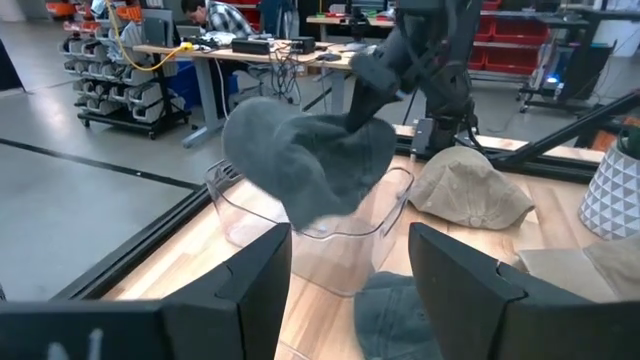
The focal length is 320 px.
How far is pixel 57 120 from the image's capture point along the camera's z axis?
11.302 feet

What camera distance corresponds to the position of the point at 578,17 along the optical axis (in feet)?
10.961

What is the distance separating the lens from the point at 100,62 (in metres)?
2.890

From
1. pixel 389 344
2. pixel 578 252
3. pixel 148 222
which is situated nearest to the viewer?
pixel 389 344

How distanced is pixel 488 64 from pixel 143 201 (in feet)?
14.261

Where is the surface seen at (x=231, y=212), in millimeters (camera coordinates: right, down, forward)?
(-127, 40, 452)

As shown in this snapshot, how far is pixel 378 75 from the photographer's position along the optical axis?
1.108 feet

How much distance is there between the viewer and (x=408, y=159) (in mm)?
703

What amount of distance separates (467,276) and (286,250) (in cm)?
5.0

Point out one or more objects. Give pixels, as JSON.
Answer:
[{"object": "hat", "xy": [305, 159]}]

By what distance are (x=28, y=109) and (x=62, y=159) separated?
1668 mm

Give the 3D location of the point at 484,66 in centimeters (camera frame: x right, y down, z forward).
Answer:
(216.4, -156.6, 429.4)

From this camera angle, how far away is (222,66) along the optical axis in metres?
2.873

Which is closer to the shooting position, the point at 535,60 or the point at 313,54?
the point at 313,54

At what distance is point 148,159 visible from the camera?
8.899 feet

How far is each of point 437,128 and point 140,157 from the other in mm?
2743

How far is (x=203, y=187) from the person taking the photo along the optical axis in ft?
1.888

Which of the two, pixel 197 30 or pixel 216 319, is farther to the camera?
pixel 197 30
